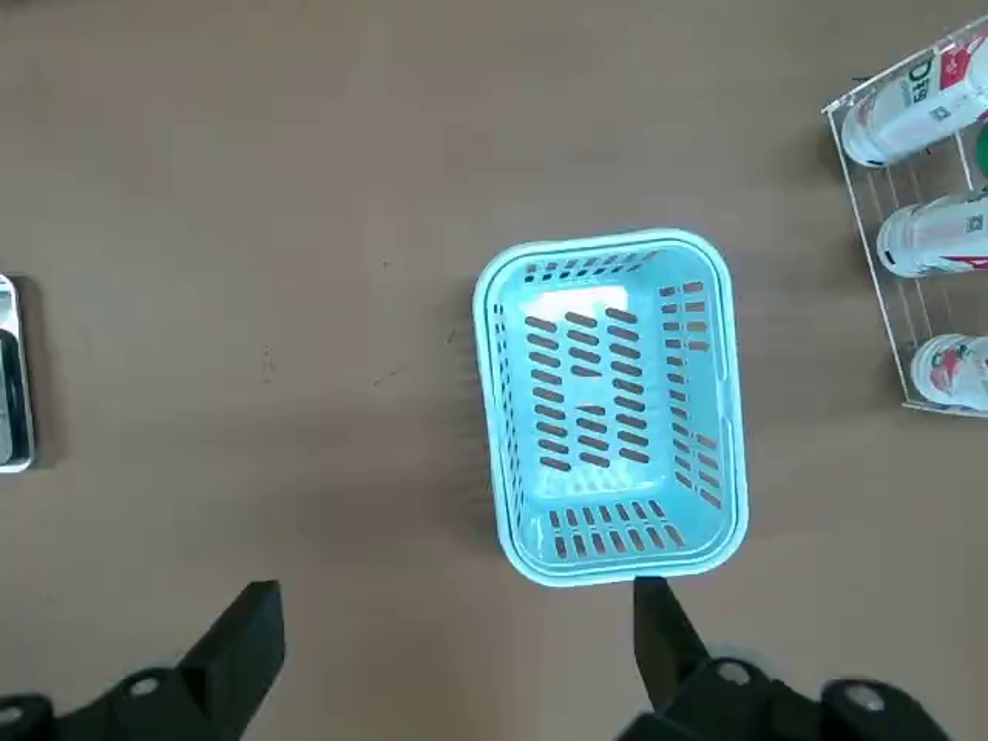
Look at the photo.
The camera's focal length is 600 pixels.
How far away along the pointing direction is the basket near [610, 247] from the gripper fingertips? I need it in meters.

0.319 meters

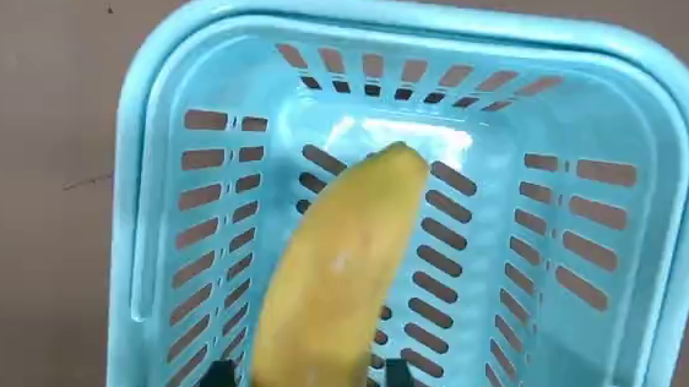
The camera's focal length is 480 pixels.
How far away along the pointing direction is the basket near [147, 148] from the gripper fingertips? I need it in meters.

0.017 meters

